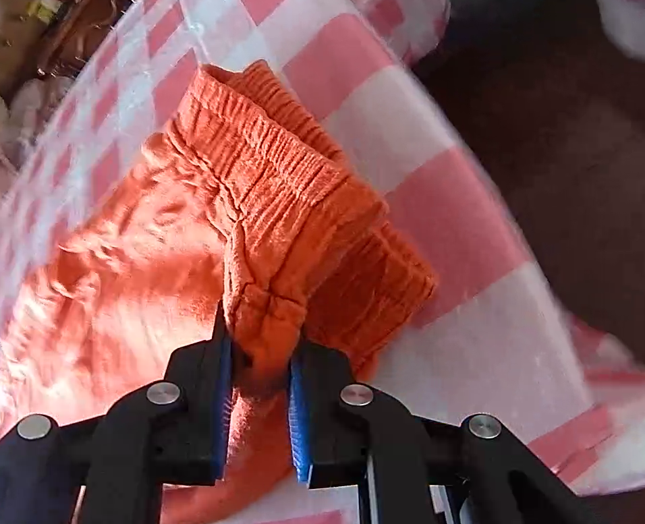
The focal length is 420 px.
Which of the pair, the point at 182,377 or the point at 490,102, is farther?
the point at 490,102

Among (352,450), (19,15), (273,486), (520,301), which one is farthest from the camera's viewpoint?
(19,15)

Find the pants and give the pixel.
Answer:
(118, 271)

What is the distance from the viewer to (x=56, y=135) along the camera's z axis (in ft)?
1.635

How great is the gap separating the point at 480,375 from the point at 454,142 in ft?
0.295

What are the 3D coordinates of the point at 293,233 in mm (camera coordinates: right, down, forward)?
(-8, -8, 114)

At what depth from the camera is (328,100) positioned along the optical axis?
19.9 centimetres

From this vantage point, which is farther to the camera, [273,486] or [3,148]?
[3,148]

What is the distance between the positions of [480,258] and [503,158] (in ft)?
2.239

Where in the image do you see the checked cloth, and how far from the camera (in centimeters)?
[387,88], 17.9 centimeters

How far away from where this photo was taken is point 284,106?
14.5cm

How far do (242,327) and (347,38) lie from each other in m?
0.169

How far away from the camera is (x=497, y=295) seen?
0.137 m

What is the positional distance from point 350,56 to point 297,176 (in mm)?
110

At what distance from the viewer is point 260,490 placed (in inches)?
6.71

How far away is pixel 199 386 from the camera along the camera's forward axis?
8.3 cm

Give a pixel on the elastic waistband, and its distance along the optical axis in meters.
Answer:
(273, 162), 0.130 meters

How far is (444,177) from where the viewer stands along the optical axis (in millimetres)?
156

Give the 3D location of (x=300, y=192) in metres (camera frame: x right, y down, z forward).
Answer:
(-0.006, -0.020, 0.120)

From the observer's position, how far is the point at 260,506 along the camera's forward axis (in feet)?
0.571
